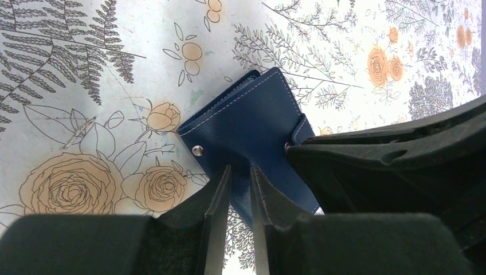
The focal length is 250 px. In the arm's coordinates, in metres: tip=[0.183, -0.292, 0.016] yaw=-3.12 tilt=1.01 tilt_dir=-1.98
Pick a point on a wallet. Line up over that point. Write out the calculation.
Wallet: at (238, 133)
Spot straight below the gripper: (238, 170)
Offset right in the picture ≈ -0.001 m
Offset up in the picture ≈ 0.023 m
Picture right, in the arm's axes = (cos(yaw), sin(yaw)) = (cos(-3.12), sin(-3.12)) = (-1.000, -0.022)
Picture up, in the arm's axes = (-sin(yaw), cos(yaw)) = (0.022, -1.000)
Move = offset right × picture right + offset up × picture up = -0.001 × (-1.000, -0.022) + 0.023 × (0.022, -1.000) = (0.002, -0.023) m
Target = tip + move = (0.183, -0.292) + (0.002, -0.023) = (0.185, -0.315) m
Distance to move = √(0.002² + (-0.023)²) = 0.023 m
Lined up before moving (within 0.02 m)? 0.023 ≥ 0.02, so no
